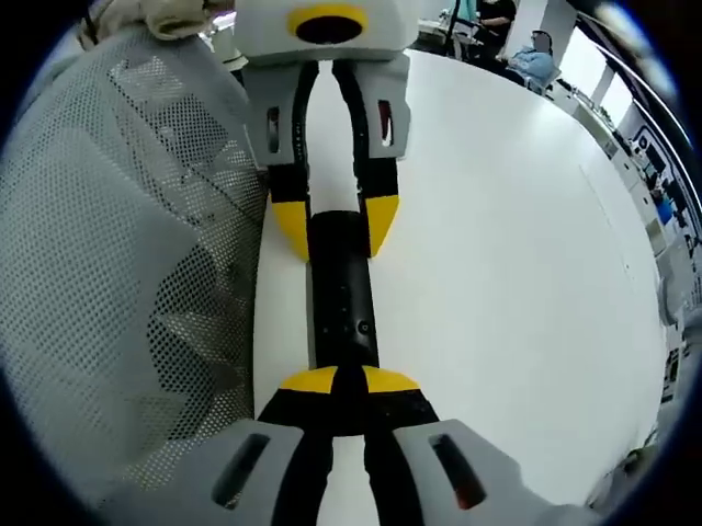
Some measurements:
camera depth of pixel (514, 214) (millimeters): 192
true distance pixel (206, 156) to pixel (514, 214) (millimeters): 298
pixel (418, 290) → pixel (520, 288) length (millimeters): 100
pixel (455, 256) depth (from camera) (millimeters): 169
